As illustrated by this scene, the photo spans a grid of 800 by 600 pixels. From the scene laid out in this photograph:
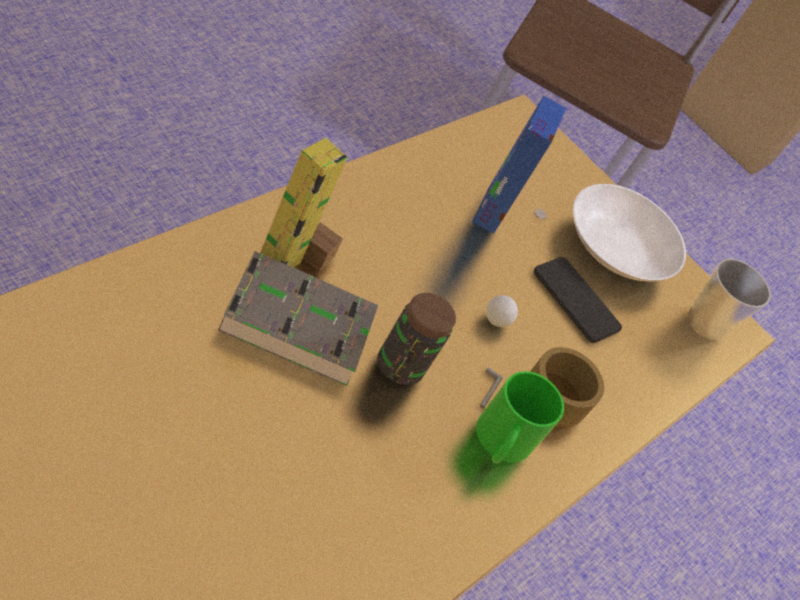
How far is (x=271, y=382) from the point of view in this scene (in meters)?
1.293

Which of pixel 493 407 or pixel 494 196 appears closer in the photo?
pixel 493 407

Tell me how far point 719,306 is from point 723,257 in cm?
162.9

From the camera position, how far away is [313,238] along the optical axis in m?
1.409

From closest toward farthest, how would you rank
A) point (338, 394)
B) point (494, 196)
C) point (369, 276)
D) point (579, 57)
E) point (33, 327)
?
point (33, 327) < point (338, 394) < point (369, 276) < point (494, 196) < point (579, 57)

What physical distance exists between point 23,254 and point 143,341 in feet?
3.693

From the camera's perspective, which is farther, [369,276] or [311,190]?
[369,276]

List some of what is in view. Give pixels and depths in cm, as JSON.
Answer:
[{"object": "hex key", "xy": [492, 387], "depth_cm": 140.3}, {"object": "phone", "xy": [577, 299], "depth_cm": 156.1}]

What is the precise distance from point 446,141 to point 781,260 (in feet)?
6.083

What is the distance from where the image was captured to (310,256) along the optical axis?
1422mm

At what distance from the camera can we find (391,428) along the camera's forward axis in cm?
131.3

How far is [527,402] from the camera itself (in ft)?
4.498

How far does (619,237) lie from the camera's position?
1690mm

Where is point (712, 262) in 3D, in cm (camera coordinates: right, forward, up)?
(88.4, 308.9, 10.6)

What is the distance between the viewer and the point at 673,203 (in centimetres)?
319.8

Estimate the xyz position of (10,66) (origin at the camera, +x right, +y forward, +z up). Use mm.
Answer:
(-923, 2589, 554)

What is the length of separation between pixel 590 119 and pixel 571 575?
5.091ft

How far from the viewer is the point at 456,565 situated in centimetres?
122.8
